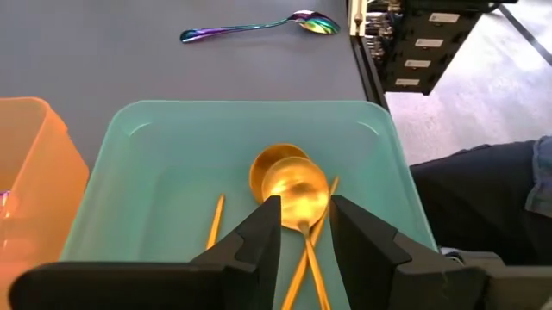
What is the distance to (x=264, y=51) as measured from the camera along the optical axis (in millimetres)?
336

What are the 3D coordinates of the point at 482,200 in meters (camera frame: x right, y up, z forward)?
(0.361, -0.075, 0.489)

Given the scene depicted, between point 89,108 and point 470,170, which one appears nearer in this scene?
point 89,108

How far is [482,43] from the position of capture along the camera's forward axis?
6.106 feet

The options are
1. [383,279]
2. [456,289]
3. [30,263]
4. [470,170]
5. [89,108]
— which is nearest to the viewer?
[456,289]

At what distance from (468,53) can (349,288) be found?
2208 millimetres

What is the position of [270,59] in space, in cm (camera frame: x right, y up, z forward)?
(-1.0, 11.6, 32.8)

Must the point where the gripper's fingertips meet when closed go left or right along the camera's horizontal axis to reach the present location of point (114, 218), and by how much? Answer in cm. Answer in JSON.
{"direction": "left", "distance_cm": 10.9}

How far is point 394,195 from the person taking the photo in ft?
0.600

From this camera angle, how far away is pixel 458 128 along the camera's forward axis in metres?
1.403

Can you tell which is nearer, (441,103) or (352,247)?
(352,247)

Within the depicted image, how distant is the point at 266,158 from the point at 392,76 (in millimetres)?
418

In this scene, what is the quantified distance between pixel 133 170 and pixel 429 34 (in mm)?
492

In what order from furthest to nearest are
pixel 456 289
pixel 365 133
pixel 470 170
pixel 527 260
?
1. pixel 470 170
2. pixel 527 260
3. pixel 365 133
4. pixel 456 289

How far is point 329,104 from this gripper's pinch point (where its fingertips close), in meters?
0.106

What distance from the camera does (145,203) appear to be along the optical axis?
8.25 inches

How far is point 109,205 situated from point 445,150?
1.460 metres

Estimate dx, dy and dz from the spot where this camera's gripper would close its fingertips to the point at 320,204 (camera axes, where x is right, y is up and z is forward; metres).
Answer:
(0.020, -0.014, 0.090)

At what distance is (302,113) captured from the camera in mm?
201

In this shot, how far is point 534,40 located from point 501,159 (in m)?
2.111

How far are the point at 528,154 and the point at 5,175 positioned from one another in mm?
681

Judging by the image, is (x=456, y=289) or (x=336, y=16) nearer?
(x=456, y=289)

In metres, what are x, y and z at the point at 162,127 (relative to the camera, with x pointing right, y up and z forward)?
(-0.082, 0.022, 0.197)

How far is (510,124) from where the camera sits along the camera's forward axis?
144.0cm

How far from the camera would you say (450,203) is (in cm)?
53.2

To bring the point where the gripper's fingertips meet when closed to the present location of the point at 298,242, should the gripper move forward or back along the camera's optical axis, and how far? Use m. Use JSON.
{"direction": "forward", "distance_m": 0.094}

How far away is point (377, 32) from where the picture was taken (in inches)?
19.57
